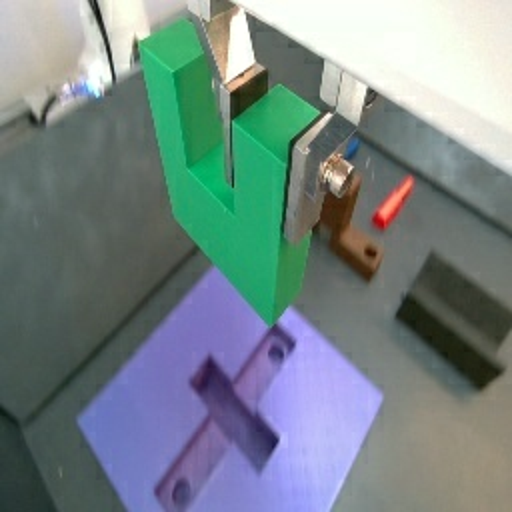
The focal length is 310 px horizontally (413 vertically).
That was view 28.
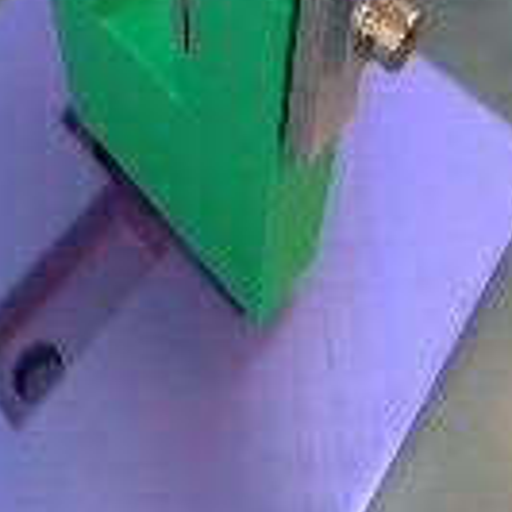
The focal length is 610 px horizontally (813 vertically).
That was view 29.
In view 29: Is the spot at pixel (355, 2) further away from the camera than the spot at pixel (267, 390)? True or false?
False
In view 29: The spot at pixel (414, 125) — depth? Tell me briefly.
It's roughly 26.5 centimetres from the lens.
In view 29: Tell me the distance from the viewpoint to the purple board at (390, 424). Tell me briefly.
I'd say 21.4 centimetres.
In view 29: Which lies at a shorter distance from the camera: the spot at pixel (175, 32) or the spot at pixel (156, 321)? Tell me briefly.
The spot at pixel (175, 32).
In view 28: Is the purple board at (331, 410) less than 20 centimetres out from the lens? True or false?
False
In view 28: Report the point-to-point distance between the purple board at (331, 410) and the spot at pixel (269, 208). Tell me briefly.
Best guess: 24.0 centimetres.
